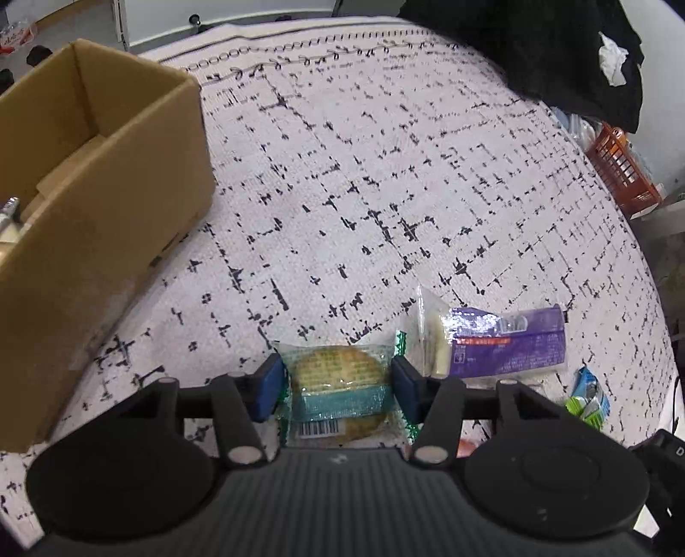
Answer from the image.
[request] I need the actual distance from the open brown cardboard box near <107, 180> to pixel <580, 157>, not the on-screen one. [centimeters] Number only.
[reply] 48.3
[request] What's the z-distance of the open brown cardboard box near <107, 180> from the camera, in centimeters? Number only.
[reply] 9.0
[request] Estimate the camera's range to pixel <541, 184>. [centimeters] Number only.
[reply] 26.4
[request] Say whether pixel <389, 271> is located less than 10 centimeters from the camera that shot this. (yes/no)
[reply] no
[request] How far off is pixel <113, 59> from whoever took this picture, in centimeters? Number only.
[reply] 10.7
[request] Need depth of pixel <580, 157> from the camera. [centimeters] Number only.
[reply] 30.9
